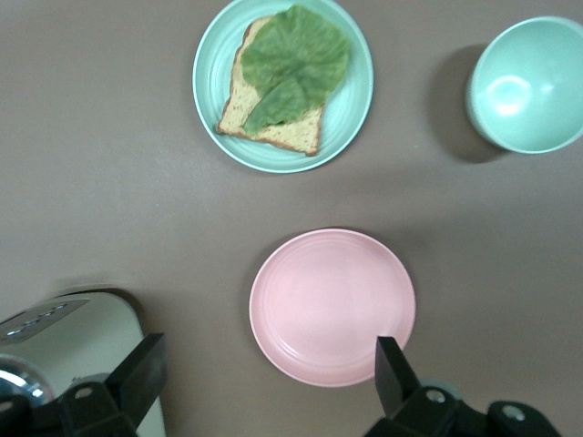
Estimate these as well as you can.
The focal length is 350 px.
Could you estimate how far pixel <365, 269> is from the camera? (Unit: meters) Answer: 0.435
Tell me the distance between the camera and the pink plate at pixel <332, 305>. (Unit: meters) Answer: 0.443
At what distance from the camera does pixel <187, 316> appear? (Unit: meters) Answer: 0.451
